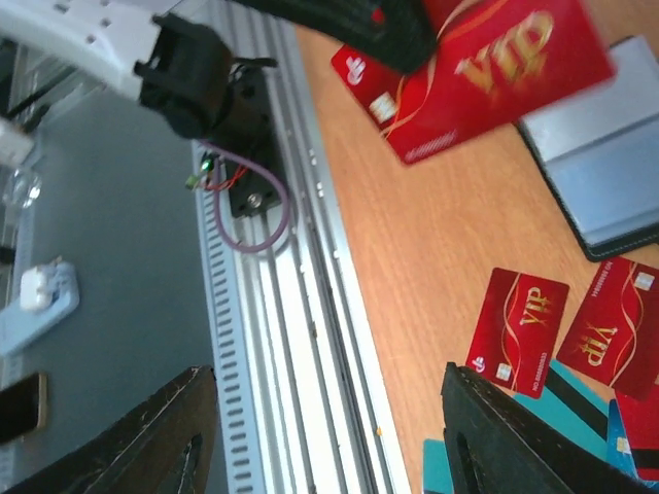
If a scanner read the photo column by column starting from the left, which would it reach first: the metal rail at column 309, row 309 or the held card at column 484, row 72?
the metal rail
To retreat from the holder at column 608, row 196, should a gripper at the image's centre head right or left in the picture?
left
If you stuck a marker halfway between the held card at column 484, row 72 and the metal rail at column 309, row 309, which side of the marker would the metal rail at column 309, row 309 be on, left or right?
left
If this photo were rotated 180 degrees, which side would the holder at column 608, row 196 be on, right or left?
left
